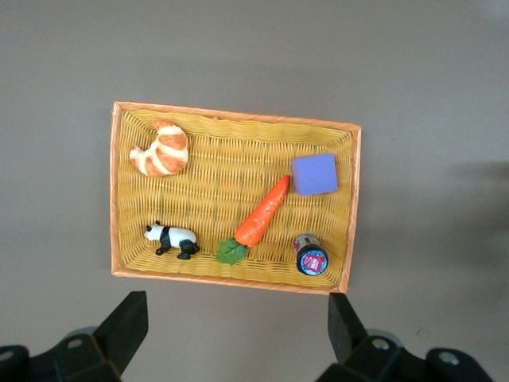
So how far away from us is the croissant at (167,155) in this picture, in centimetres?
Roughly 49.7 cm from the viewpoint.
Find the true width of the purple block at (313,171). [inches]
Approximately 2.6 in.
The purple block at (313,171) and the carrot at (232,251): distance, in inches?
It comes to 7.5 in.
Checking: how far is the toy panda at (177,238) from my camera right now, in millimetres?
Close to 530 mm.
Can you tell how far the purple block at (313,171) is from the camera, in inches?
About 19.1 in from the camera.
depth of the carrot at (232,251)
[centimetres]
It's about 52.8 cm away.
